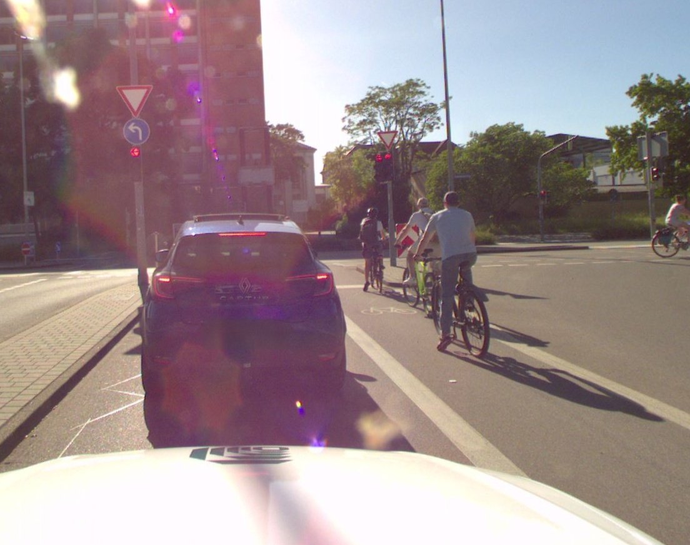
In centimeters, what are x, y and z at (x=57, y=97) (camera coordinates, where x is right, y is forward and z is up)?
(-2366, 4531, 1404)

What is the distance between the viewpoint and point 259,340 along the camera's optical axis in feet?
16.4

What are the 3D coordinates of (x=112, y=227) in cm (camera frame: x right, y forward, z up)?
(-2209, 5391, 407)

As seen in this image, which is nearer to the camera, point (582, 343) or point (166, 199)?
point (582, 343)

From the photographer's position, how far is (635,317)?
9.77m

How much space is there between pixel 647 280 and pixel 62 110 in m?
44.7

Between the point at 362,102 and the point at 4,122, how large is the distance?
123 ft

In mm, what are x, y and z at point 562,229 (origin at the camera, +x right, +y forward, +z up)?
(14874, 47024, 3246)

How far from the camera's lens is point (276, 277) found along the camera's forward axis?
5.00 metres

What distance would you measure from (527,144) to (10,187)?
41.0m

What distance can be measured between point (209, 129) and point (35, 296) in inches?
2648

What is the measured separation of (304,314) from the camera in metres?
5.06

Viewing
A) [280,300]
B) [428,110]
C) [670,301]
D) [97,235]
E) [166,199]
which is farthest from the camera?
[428,110]

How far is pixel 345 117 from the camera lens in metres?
69.6

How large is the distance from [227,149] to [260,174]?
22.5 meters

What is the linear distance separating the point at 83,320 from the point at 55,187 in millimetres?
42598

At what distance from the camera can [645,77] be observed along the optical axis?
49.7m

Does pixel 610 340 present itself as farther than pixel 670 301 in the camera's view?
No

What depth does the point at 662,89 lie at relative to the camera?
49423 mm

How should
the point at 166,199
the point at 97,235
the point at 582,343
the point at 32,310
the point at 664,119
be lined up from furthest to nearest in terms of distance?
the point at 97,235, the point at 166,199, the point at 664,119, the point at 32,310, the point at 582,343

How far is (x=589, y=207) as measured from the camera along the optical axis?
60361 millimetres

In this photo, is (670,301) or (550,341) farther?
(670,301)

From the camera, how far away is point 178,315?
4874 mm
